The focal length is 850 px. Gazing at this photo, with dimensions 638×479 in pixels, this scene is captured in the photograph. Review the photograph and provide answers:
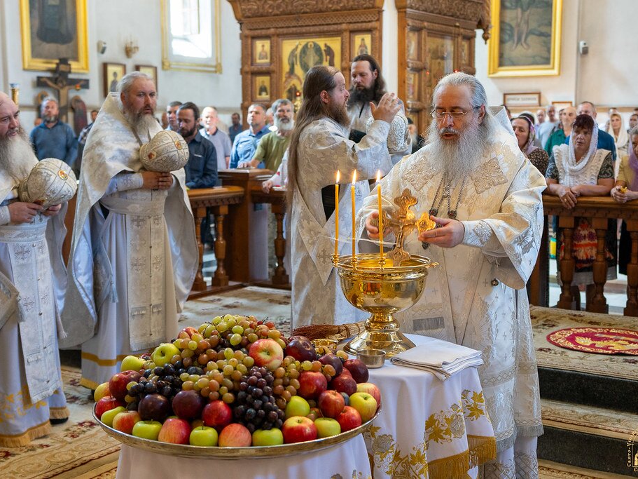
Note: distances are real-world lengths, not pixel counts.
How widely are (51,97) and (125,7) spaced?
270cm

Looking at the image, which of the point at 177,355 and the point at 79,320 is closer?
the point at 177,355

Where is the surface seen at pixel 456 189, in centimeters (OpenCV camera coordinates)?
(55, -20, 337)

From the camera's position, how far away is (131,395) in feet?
7.20

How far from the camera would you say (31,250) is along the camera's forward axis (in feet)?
14.0

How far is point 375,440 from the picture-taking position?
265 centimetres

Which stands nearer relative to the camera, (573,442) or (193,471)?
(193,471)

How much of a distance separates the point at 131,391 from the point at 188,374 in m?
0.15

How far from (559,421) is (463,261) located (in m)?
1.56

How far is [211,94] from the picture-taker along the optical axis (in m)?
18.6

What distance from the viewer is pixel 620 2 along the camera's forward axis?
17.8 metres

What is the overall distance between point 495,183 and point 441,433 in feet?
3.47

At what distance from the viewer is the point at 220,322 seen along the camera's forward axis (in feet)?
7.80

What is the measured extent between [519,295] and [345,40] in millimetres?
8081

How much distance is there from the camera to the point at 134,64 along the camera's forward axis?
656 inches

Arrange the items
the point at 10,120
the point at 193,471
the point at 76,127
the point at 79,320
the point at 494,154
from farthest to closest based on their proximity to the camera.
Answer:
the point at 76,127
the point at 79,320
the point at 10,120
the point at 494,154
the point at 193,471

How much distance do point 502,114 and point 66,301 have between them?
290cm

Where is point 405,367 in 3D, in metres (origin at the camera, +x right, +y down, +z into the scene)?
(0.28, 0.41, 2.69)

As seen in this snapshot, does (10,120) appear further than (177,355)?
Yes

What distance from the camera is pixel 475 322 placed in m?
3.24

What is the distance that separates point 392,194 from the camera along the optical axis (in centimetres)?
355

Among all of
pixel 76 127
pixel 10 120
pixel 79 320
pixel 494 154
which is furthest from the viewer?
pixel 76 127

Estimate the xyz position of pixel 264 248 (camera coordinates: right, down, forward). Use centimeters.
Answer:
(-48, 8, 750)
